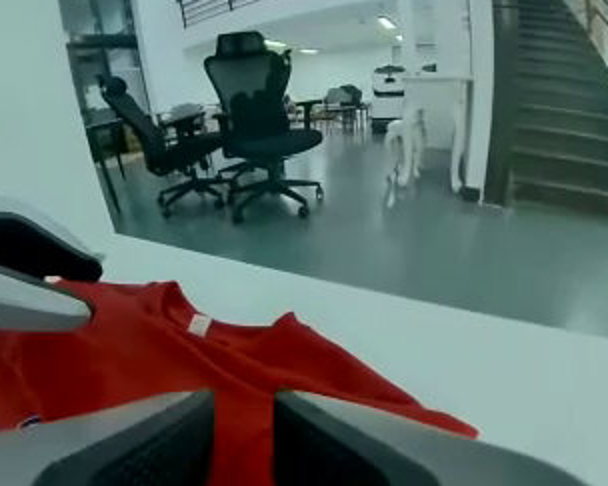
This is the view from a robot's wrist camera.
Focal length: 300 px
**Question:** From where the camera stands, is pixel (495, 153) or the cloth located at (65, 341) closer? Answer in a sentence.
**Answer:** The cloth located at (65, 341) is closest.

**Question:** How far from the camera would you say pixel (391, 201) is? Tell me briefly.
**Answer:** Somewhere near 1990 millimetres.

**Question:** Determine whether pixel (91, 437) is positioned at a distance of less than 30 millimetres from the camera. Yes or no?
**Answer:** no

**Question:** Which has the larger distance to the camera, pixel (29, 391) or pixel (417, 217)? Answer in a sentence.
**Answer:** Pixel (417, 217) is more distant.

